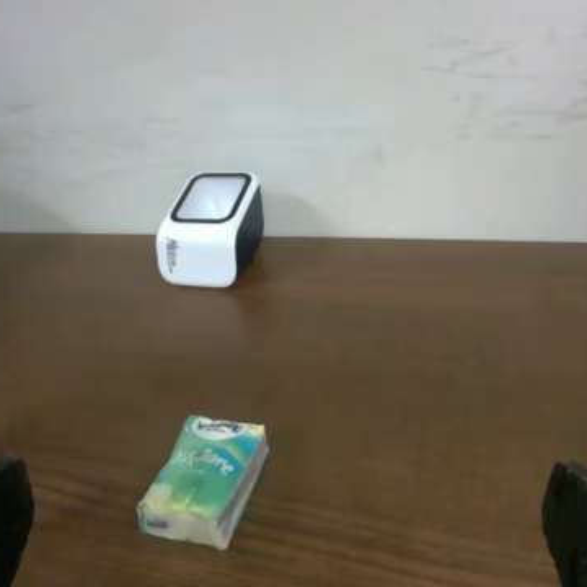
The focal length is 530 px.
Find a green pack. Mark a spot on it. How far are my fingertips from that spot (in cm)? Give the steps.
Where the fingertips would meet: pixel (284, 485), depth ≈ 9.5 cm
Green pack: pixel (194, 503), depth ≈ 27.7 cm
Forward = object depth - fingertip depth = 27.7 - 9.5 = 18.2 cm
Right of the fingertips ≈ -4.7 cm
Down from the fingertips ≈ 7.6 cm
Straight-line distance = √(forward² + right² + down²) = √(18.2² + (-4.7)² + 7.6²) = 20.3 cm
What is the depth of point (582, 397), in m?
0.36
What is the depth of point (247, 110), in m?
0.60
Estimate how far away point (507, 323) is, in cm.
44.7
